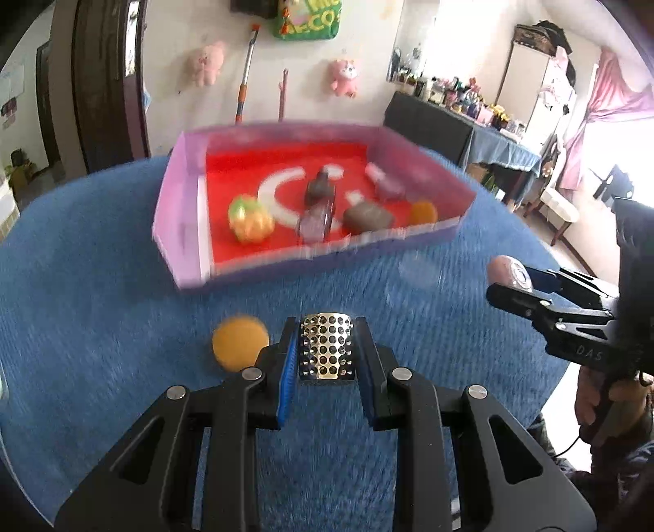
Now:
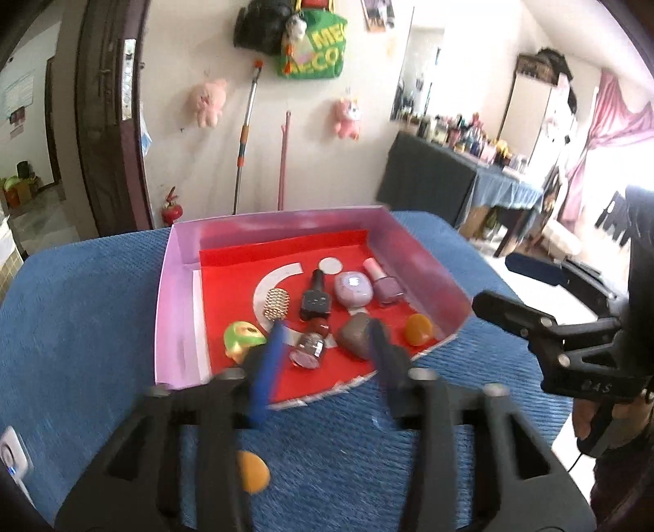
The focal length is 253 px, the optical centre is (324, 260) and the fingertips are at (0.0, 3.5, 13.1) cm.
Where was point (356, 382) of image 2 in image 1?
[363, 241]
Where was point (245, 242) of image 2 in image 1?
[250, 149]
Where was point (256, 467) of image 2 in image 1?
[255, 334]
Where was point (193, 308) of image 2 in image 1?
[196, 205]
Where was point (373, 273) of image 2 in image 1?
[375, 176]
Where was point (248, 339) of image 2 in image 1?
[253, 207]
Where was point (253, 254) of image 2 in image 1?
[257, 160]
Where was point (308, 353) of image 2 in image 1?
[314, 220]
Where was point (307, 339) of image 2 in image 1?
[313, 215]
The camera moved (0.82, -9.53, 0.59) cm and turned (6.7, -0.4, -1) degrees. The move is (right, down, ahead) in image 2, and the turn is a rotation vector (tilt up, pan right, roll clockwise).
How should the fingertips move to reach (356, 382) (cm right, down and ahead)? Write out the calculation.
In image 1: (363, 241)
Lens distortion: too large to triangulate
Depth by eye ≈ 19.5 cm
Right of the camera ≈ 2.7 cm
Down from the camera ≈ 10.3 cm
From the fingertips = (right, down, depth) − fingertips = (2.7, 10.3, 19.5) − (0.0, 3.5, 13.1) = (2.7, 6.8, 6.4) cm
Would closing now pinch that exact spot? no
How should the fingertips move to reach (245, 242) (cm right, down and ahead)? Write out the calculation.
In image 1: (250, 149)
Lens distortion: too large to triangulate
Depth by eye ≈ 33.2 cm
Right of the camera ≈ -10.7 cm
Down from the camera ≈ -2.6 cm
From the fingertips = (right, down, depth) − fingertips = (-10.7, -2.6, 33.2) − (0.0, 3.5, 13.1) = (-10.7, -6.1, 20.1) cm
Would closing now pinch that exact spot? no
